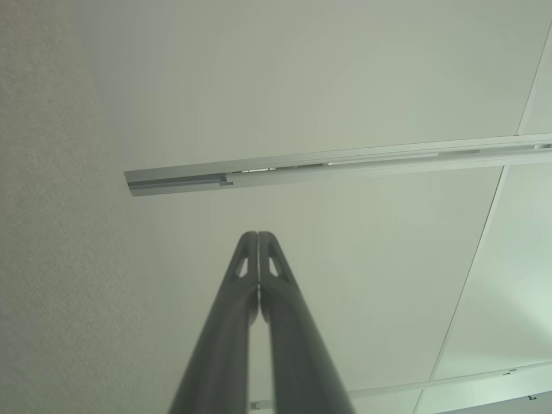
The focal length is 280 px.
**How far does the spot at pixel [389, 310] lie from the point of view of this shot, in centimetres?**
Around 103.6 centimetres.

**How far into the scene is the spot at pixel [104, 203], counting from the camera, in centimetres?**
31.5 centimetres, roughly.

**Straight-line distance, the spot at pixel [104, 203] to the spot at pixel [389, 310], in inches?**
It's about 40.3 inches.

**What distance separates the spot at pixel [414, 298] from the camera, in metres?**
Around 1.025 metres.

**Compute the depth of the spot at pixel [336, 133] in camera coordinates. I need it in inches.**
28.2 inches from the camera.

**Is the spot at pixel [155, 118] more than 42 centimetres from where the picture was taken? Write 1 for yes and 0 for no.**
1

